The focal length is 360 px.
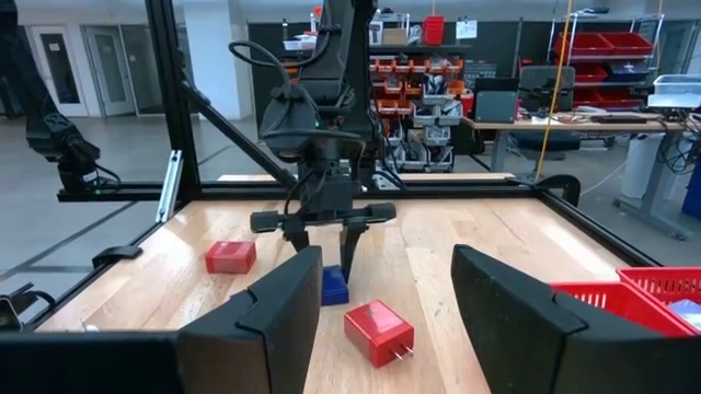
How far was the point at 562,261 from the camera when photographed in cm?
50.1

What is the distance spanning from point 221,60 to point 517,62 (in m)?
3.759

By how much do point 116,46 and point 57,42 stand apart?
2.118 feet

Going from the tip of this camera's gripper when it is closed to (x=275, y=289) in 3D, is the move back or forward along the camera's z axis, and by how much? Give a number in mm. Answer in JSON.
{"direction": "back", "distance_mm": 35}

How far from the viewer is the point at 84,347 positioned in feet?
0.112

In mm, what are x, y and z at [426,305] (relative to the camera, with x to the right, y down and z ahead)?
(87, 126, 414)

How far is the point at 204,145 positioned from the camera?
4.193 metres

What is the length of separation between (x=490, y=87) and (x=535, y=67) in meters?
0.694

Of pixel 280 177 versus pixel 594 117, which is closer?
pixel 280 177

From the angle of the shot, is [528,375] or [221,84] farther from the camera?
[221,84]

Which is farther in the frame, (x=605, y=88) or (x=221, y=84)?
(x=221, y=84)

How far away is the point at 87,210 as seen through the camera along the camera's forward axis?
290.7 centimetres

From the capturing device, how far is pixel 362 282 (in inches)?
18.06

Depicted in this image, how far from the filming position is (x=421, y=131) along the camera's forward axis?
2313 mm

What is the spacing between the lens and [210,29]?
4.659 metres

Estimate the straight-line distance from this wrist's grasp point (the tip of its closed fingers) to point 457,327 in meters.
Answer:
0.311

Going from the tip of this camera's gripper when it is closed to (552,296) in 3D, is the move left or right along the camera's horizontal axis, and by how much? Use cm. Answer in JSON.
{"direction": "right", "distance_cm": 2.9}

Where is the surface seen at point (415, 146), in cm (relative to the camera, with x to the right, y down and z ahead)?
(42.3, -34.8, 236.3)

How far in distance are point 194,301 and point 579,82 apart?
3981mm

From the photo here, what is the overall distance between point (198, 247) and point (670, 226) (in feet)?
9.937

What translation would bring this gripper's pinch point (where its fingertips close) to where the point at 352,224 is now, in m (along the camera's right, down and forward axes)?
(-0.011, 0.015, 0.334)

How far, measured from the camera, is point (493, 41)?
12.954 feet

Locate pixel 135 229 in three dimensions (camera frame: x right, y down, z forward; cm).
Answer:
(-157.8, 22.6, 255.4)

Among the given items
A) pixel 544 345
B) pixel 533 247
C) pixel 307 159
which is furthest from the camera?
pixel 533 247

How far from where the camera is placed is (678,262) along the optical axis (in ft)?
6.665

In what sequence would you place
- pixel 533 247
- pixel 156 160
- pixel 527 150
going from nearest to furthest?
pixel 533 247 < pixel 527 150 < pixel 156 160

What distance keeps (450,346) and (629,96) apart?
158.06 inches
